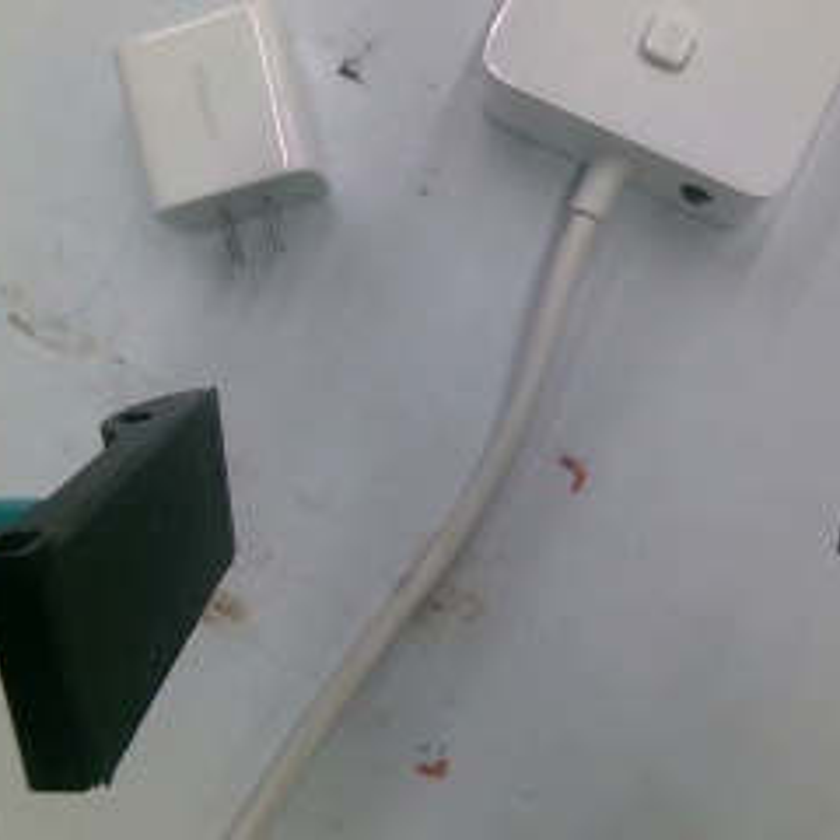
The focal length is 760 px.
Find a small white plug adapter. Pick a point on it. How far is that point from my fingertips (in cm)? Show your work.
Where the fingertips would meet: pixel (534, 470), depth ≈ 11.4 cm
Small white plug adapter: pixel (225, 131), depth ≈ 19.9 cm
Ahead = object depth − fingertip depth = 19.9 − 11.4 = 8.5 cm
Right of the fingertips ≈ -7.4 cm
Down from the fingertips ≈ -8.3 cm
Straight-line distance = √(ahead² + right² + down²) = √(8.5² + (-7.4)² + (-8.3)²) = 14.0 cm
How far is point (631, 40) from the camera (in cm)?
19.1
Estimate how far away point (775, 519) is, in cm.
21.7
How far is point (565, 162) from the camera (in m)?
0.220
